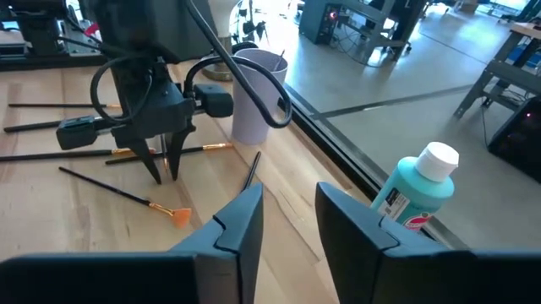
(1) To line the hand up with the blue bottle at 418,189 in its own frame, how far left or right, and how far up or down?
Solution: Right: 0.114m; down: 0.057m.
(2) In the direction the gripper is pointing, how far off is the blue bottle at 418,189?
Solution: Roughly 0.107m.
